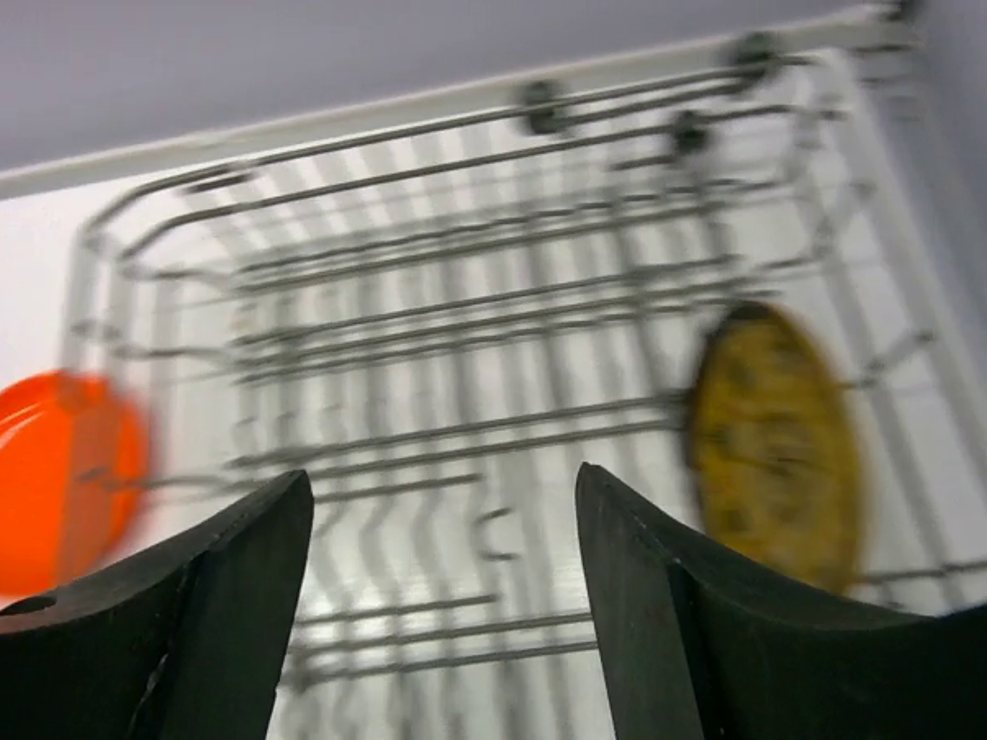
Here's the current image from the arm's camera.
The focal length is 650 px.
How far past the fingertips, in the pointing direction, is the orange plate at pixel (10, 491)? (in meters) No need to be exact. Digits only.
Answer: 0.15
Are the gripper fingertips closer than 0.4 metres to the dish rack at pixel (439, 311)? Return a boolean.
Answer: true
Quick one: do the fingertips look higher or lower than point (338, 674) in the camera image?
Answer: higher
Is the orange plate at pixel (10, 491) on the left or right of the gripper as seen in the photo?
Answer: left
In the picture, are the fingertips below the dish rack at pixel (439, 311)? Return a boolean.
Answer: true
